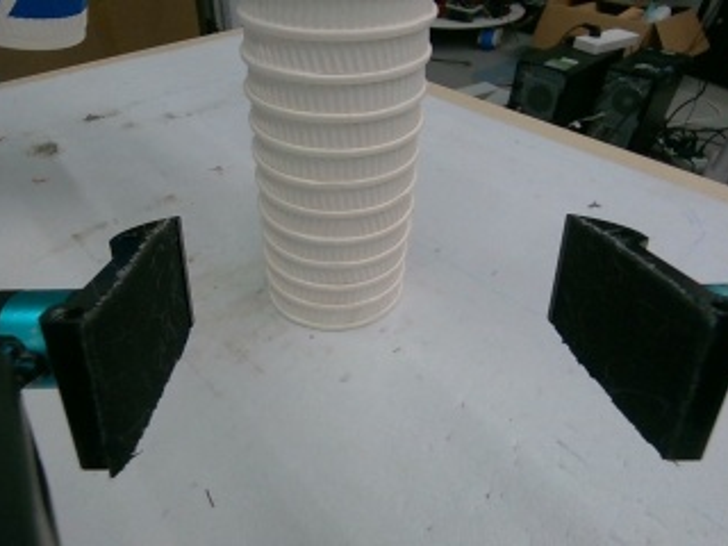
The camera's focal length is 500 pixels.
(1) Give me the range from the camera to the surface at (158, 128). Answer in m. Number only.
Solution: 0.440
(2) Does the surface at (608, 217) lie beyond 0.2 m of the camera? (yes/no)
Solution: Yes.
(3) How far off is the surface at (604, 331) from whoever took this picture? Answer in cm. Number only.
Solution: 9.8
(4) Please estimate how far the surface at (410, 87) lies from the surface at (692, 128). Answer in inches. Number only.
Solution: 86.3
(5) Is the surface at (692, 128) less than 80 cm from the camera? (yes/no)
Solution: No.
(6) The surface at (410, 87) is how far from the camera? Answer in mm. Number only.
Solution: 197
